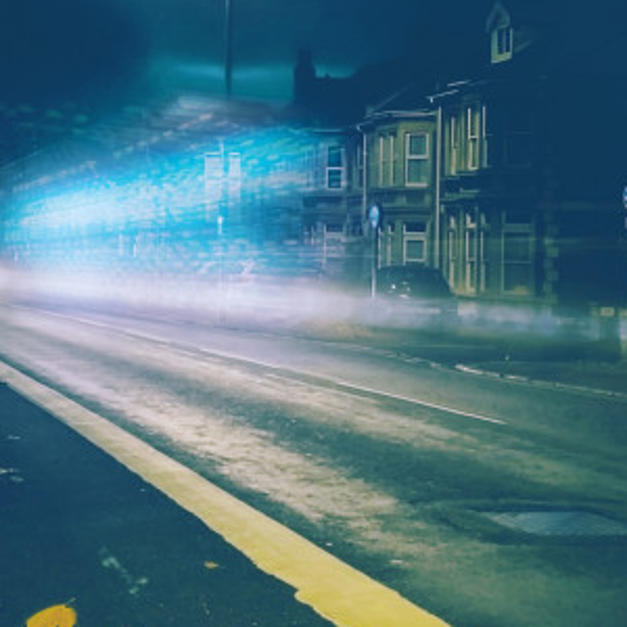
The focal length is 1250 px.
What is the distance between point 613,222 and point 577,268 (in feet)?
6.55

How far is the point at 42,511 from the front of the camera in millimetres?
8657

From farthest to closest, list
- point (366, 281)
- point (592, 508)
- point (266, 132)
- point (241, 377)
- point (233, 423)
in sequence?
point (266, 132) → point (366, 281) → point (241, 377) → point (233, 423) → point (592, 508)

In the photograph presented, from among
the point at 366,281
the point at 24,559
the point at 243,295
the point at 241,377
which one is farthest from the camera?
the point at 366,281

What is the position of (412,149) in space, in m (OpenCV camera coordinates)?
(4.09, -6.81, 52.04)

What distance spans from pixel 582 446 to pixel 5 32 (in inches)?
2637

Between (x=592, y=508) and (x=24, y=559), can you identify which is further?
(x=592, y=508)

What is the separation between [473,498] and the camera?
9.58 meters

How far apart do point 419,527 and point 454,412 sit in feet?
20.2

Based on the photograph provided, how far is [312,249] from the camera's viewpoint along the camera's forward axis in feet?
196

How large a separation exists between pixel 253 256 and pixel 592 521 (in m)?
49.2

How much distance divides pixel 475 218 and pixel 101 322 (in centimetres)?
1886

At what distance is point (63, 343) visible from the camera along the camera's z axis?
77.7 ft

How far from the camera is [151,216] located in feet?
234

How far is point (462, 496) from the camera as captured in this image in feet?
31.6

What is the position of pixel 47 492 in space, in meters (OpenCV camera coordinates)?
(-2.00, 1.34, 9.33)

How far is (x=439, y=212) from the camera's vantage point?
50000mm

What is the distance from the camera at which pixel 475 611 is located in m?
6.61

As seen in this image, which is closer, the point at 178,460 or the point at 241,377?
the point at 178,460

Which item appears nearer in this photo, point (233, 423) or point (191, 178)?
point (233, 423)

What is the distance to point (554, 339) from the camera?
85.9 feet

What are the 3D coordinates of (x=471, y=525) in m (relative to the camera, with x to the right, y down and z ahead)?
(1.04, 1.41, 8.64)

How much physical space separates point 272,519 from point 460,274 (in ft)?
129
